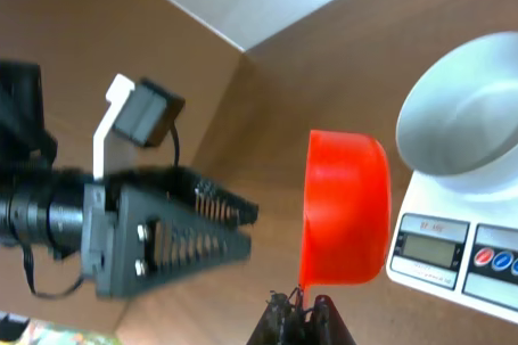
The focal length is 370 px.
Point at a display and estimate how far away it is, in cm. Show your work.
Location: (433, 251)
Opposite edges: (404, 243), (452, 255)
Size in the image = sqrt((452 - 404)^2 + (255 - 243)^2) = 49 px
Actual size: about 4.5 cm
Distance = focal length * actual size / size in the image = 370 * 4.5 / 49 = 34.0 cm
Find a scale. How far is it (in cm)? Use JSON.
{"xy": [491, 248], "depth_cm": 27.5}
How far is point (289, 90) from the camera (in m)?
0.716
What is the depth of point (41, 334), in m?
2.079
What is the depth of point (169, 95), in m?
0.249
